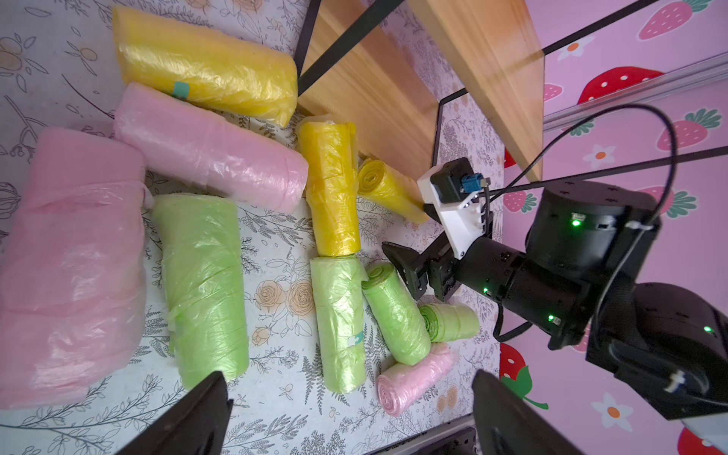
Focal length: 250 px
Query: Suppose the light green roll at (337,273) and the yellow roll at (226,73) swapped positions. From the camera's view, which side of the light green roll at (337,273) would the yellow roll at (226,73) sit on, right or left?
(A) left (B) right
Result: (B) right
Query: Shove the pink roll at (193,147) toward the light green roll at (337,273): does it go left or right in this picture?
(A) right (B) left
Result: (A) right
Query: Pushing the yellow roll at (226,73) rightward: does that bring it nearer the image centre?
(A) yes (B) no
Result: (A) yes
